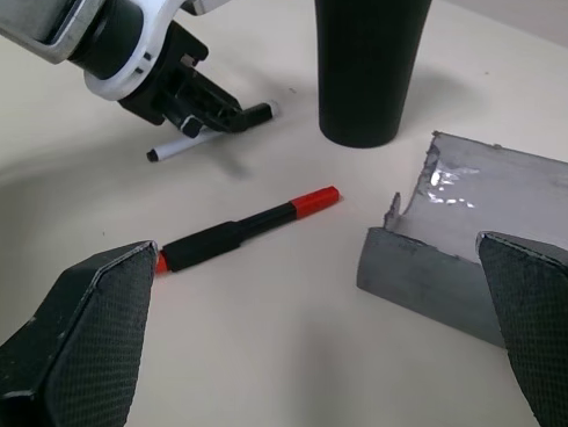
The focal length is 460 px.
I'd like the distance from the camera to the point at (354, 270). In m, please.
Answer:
0.236 m.
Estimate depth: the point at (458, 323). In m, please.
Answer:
0.204 m.
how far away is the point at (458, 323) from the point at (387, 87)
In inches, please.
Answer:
6.4 in.
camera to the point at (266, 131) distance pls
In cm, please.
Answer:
34.5 cm.
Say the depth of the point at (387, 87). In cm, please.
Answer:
30.0 cm.
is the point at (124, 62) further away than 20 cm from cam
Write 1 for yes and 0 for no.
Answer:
1
